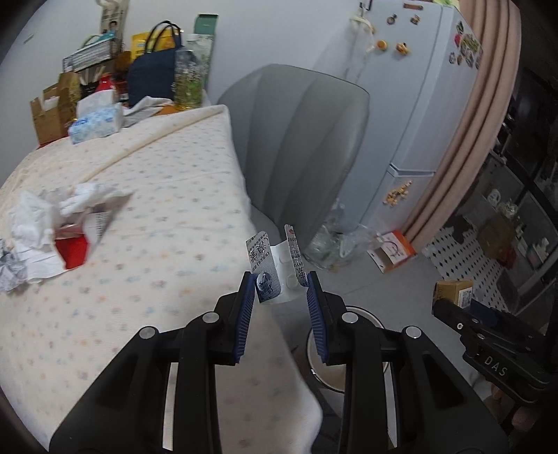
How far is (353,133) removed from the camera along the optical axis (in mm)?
401

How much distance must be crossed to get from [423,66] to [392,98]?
229mm

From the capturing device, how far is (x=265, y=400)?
120 mm

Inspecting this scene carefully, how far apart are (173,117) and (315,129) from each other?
33.9cm

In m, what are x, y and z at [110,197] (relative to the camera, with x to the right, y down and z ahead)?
(-0.193, -0.031, 0.190)

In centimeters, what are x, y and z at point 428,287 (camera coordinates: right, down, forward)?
(99.0, 42.3, 112.6)

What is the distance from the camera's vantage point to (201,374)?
1.86 inches

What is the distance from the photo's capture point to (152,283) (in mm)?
170

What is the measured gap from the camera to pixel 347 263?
1.102 meters

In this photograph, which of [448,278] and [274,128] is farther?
[448,278]

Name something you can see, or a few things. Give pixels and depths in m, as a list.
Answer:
- counter [146, 265]: 0.180 m
- blister pack [275, 265]: 0.119 m

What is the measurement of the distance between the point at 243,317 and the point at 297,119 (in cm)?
56.0

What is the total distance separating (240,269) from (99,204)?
179 millimetres

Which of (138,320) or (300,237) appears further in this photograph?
(300,237)

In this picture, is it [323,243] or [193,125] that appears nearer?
[193,125]

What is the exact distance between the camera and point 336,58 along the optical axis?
84.4 centimetres

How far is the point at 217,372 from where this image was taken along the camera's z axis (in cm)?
13.0

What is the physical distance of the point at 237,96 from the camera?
0.563 metres
